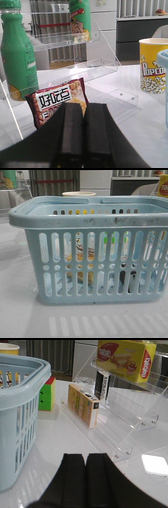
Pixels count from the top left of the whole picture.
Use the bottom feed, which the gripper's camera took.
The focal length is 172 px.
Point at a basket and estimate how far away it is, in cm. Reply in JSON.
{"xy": [3, 410], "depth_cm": 18.6}
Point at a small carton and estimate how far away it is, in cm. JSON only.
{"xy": [82, 404], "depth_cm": 49.9}
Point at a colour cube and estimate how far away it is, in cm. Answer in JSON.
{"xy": [47, 394], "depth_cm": 53.9}
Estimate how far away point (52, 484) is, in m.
0.08
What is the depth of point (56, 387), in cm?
79.1
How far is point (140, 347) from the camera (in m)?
0.40
